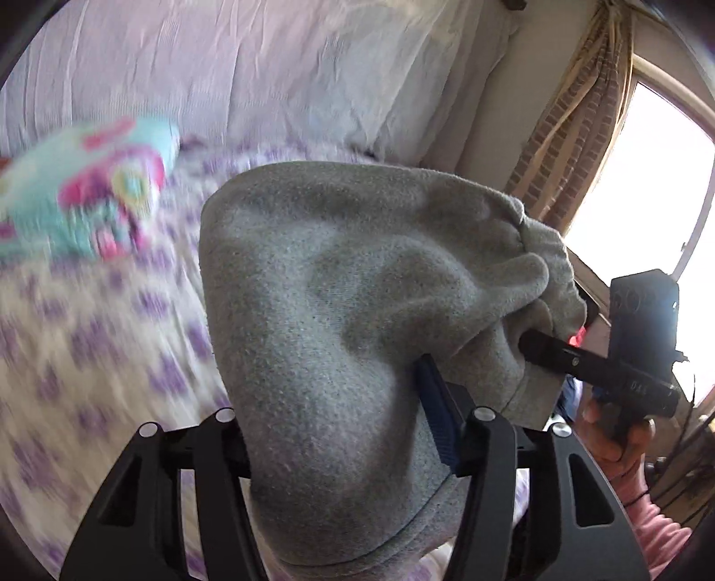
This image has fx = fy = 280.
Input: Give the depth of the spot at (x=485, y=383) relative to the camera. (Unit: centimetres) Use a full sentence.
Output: The spot at (x=485, y=383) lies at roughly 11.0 cm from the camera.
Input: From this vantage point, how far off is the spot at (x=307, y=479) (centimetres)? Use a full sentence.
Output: The camera is separated from the spot at (x=307, y=479) by 6.1 cm.
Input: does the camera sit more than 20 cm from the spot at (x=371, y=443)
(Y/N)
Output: N
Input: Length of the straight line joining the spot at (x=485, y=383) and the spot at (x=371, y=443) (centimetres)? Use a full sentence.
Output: The segment joining the spot at (x=485, y=383) and the spot at (x=371, y=443) has a length of 6.4 cm.
